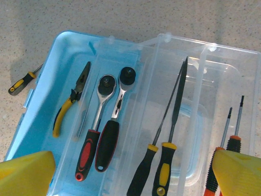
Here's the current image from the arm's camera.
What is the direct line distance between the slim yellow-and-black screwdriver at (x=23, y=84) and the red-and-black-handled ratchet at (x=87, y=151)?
~9.0 in
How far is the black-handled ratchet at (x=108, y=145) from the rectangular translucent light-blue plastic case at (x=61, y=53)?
~7.8 in
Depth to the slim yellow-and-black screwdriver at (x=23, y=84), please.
~12.9 in
